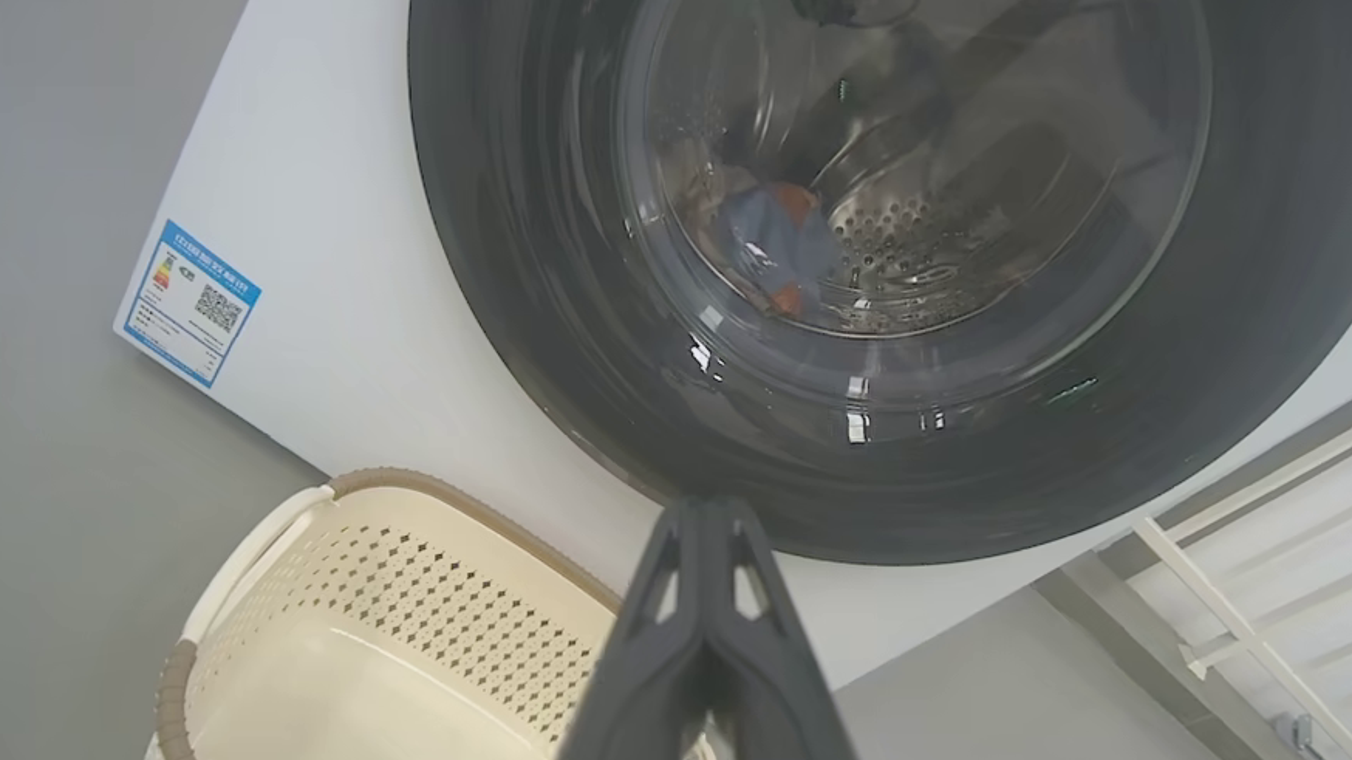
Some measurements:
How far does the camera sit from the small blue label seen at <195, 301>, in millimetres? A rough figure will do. about 489mm
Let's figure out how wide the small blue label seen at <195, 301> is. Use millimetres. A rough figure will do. about 72mm
